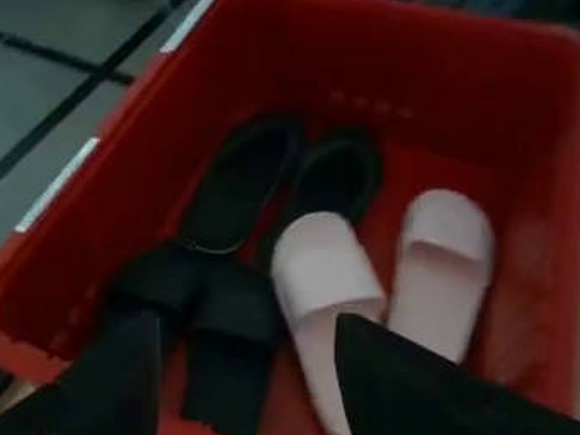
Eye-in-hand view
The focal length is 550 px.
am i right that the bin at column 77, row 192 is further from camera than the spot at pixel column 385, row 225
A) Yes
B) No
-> B
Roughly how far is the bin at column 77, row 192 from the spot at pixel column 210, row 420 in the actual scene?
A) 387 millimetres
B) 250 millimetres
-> B
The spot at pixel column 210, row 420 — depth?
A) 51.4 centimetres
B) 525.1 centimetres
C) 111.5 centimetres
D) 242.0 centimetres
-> A
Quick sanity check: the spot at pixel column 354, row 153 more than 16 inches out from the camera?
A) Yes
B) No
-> A
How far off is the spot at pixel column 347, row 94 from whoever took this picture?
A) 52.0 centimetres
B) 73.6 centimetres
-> B
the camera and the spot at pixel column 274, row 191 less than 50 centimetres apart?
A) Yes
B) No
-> B
